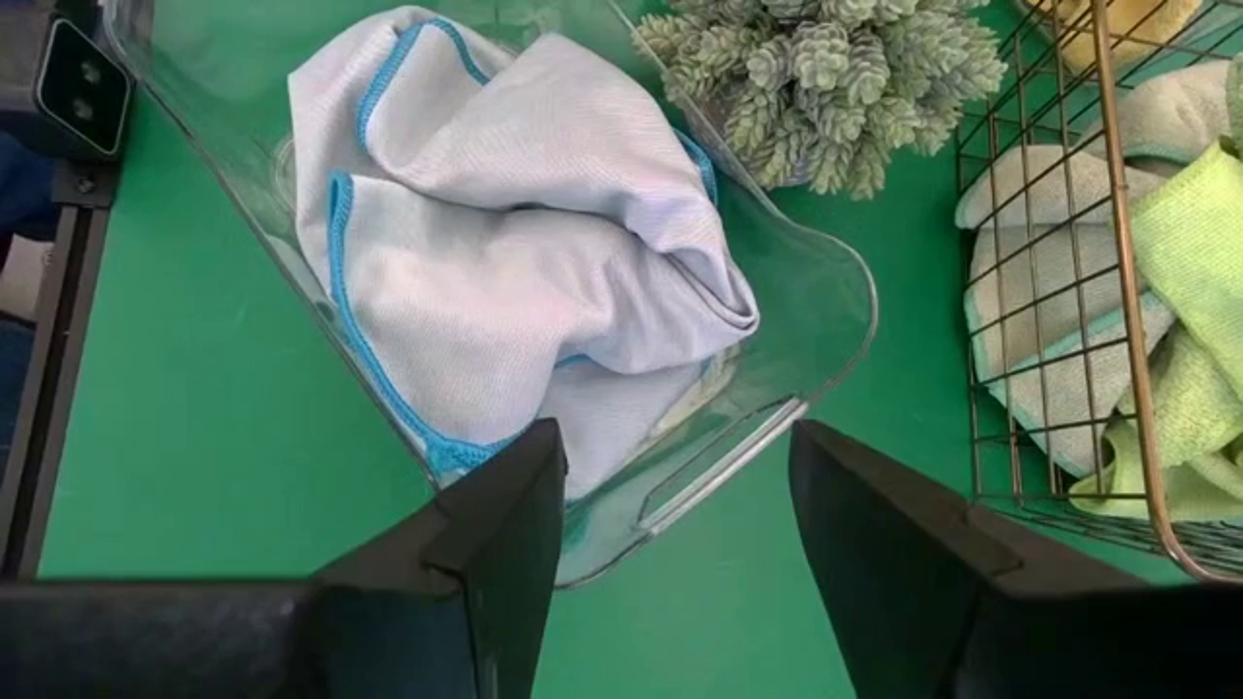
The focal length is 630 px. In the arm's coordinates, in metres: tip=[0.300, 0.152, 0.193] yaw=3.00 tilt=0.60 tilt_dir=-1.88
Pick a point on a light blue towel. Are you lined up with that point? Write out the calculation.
Light blue towel: at (525, 232)
Spot straight below the gripper: (597, 485)
Error right in the image ≈ -0.036 m
Error up in the image ≈ 0.101 m
Image right, in the arm's axes = (cos(yaw), sin(yaw)) = (cos(3.00), sin(3.00)) = (-0.990, 0.141)
Image up, in the arm's axes = (-sin(yaw), cos(yaw)) = (-0.141, -0.990)
Move = error right * image right + error up * image up = -0.036 * (-0.990, 0.141) + 0.101 * (-0.141, -0.990) = (0.021, -0.105) m
Goal = tip + move = (0.300, 0.152) + (0.021, -0.105) = (0.321, 0.047) m
Distance to move = sqrt(0.021^2 + (-0.105)^2) = 0.107 m
Lined up (within 0.02 m)? 0.107 >= 0.02, so no
